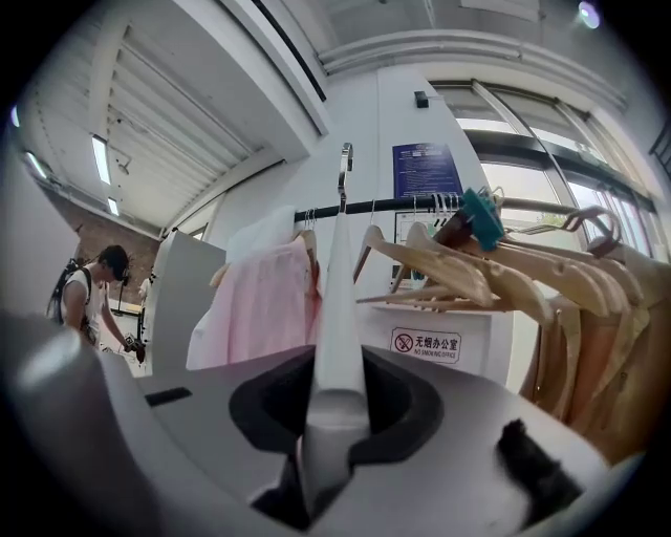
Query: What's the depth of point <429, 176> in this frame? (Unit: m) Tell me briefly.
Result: Approximately 0.590 metres.
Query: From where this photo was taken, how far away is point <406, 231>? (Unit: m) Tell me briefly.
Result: Around 0.577 metres.
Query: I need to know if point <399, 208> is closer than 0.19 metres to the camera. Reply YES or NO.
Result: NO.
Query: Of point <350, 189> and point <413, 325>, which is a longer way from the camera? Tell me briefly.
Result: It's point <350, 189>.
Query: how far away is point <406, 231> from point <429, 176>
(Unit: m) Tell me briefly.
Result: Looks like 0.301 metres.
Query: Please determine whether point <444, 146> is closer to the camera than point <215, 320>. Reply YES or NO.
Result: NO.
